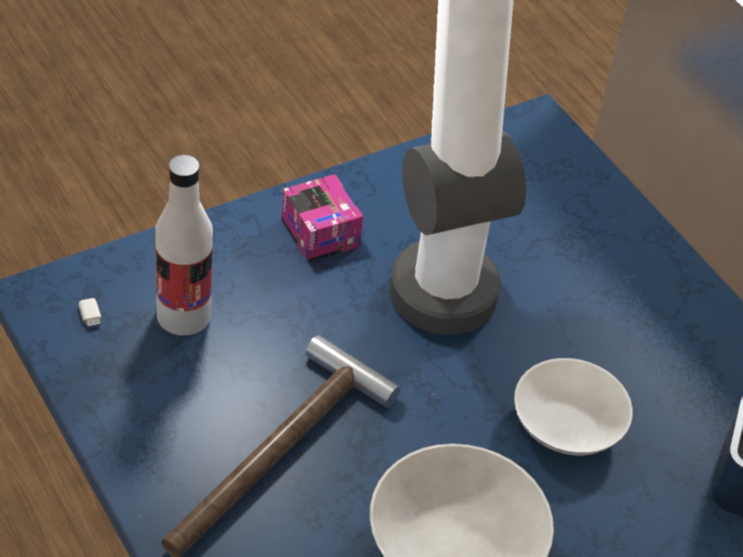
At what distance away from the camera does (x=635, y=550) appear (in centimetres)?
164.3

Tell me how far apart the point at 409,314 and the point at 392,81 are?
1.794 meters

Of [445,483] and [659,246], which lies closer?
[445,483]

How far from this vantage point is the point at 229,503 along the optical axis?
1.619 m

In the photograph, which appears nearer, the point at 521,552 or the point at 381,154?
the point at 521,552

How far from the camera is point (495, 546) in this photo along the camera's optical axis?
1628 mm

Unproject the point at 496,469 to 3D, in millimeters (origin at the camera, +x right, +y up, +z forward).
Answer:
(128, -196, 1656)

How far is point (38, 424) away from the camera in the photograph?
2834 millimetres

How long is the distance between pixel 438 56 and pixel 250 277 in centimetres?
38.4

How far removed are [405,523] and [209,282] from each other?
34.2cm

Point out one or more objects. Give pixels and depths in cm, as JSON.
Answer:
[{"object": "plug", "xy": [90, 312], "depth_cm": 178.3}, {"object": "bowl", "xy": [573, 406], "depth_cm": 175.9}]

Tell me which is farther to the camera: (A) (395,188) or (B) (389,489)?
(A) (395,188)

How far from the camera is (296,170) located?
332.6 cm

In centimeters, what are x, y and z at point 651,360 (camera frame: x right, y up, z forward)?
(31.6, -9.3, 181.9)

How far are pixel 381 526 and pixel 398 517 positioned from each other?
0.033 metres

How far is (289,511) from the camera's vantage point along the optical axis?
5.377 feet

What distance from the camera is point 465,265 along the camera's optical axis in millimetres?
1771

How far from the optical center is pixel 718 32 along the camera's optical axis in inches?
76.73
